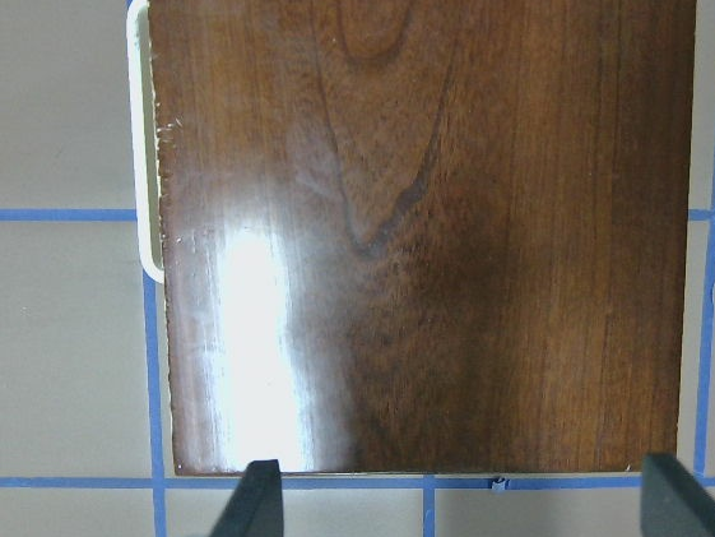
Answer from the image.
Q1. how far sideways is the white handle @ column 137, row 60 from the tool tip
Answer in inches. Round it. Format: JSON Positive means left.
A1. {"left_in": 7}

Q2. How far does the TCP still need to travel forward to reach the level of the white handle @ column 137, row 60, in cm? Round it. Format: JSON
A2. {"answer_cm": 19}

